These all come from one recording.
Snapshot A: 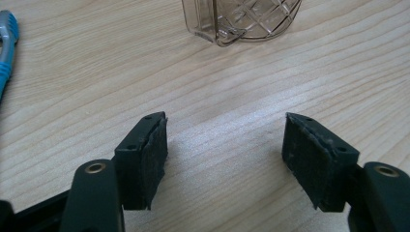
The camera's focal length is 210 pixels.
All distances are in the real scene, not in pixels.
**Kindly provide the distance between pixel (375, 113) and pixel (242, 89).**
Somewhere around 0.076 m.

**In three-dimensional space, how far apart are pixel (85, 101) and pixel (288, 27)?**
I get 0.148 m.

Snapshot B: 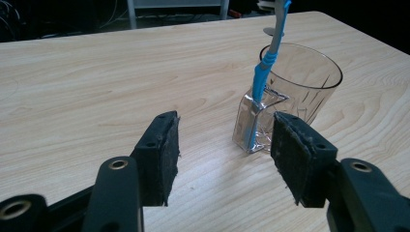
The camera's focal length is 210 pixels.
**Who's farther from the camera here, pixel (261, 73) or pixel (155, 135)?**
pixel (261, 73)

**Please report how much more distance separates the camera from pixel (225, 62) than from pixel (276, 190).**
0.158 m.

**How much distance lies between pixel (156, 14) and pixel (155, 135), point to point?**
The distance is about 2.074 m.

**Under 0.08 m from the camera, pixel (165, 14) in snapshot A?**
No

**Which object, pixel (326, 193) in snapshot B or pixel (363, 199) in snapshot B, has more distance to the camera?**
That would be pixel (326, 193) in snapshot B.

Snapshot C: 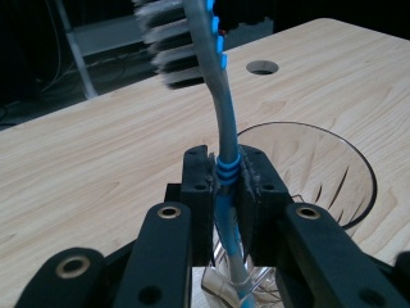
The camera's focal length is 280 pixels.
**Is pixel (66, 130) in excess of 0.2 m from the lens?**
Yes

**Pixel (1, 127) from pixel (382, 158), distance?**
Looks like 1.683 m.

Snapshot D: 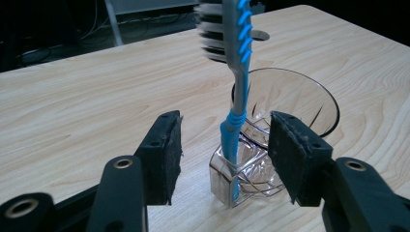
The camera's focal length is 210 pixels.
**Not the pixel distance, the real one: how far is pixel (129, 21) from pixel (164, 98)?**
My estimate is 1.792 m.

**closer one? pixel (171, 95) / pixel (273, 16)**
The closer one is pixel (171, 95).

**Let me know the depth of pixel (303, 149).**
About 0.074 m.

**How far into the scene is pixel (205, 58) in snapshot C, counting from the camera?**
That's 0.079 m.

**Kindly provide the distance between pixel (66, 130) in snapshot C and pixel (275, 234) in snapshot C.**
I get 0.326 m.

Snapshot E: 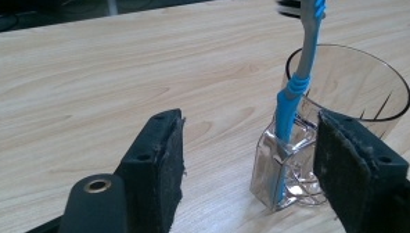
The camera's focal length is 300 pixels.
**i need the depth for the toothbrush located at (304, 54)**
Its depth is about 0.127 m.

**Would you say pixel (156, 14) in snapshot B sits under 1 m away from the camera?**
No

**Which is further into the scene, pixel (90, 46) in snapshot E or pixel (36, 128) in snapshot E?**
Pixel (90, 46) in snapshot E lies farther out.

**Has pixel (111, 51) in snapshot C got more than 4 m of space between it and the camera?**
No

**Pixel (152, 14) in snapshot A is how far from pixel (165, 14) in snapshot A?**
That's roughly 0.011 m.

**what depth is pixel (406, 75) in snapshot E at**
Somewhere near 0.363 m.

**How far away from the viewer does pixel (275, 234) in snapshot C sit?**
Close to 0.080 m.

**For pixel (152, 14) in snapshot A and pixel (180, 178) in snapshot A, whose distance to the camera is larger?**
Pixel (152, 14) in snapshot A is farther.

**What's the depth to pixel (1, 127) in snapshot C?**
1.405 m.

